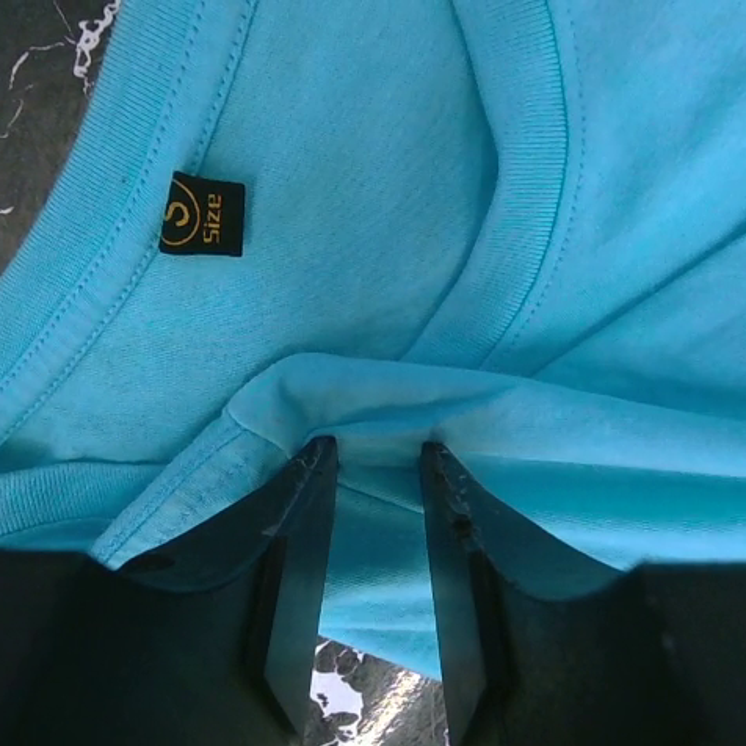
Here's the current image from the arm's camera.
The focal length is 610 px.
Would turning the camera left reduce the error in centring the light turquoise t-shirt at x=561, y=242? no
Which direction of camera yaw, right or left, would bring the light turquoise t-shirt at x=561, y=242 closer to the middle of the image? right
